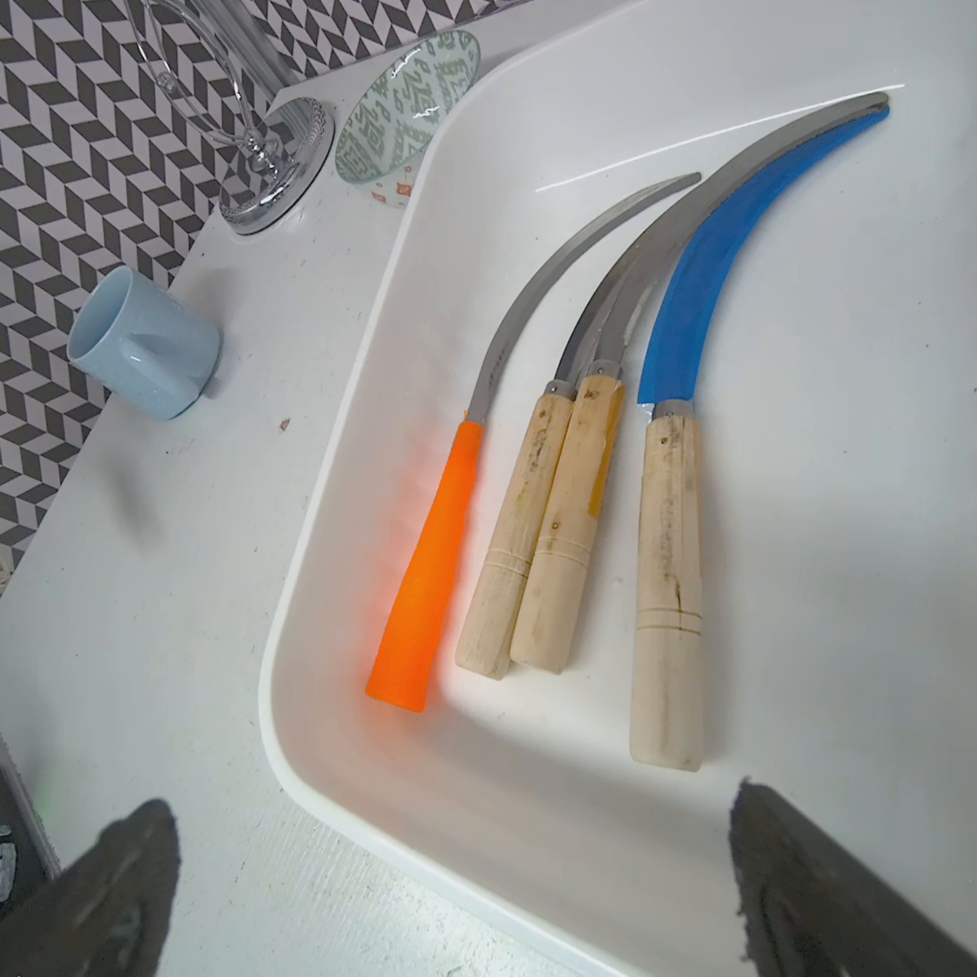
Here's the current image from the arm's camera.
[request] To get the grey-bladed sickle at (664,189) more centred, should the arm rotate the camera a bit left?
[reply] no
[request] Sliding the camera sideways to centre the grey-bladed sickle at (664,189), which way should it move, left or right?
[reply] right
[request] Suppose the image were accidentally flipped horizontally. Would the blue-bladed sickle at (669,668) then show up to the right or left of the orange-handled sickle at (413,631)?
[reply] left
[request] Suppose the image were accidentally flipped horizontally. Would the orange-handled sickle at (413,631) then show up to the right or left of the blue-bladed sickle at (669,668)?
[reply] right
